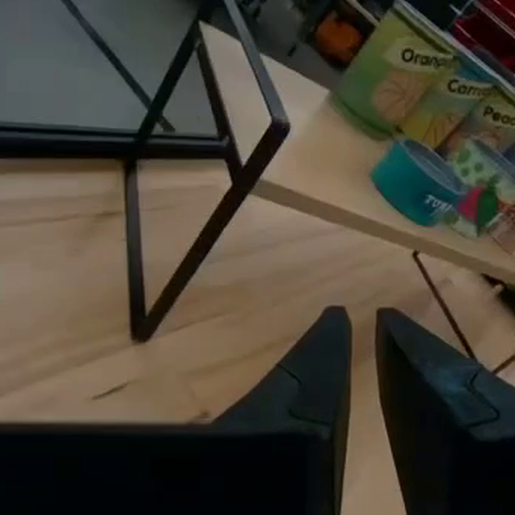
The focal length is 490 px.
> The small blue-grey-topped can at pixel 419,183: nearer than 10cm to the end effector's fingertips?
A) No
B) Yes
A
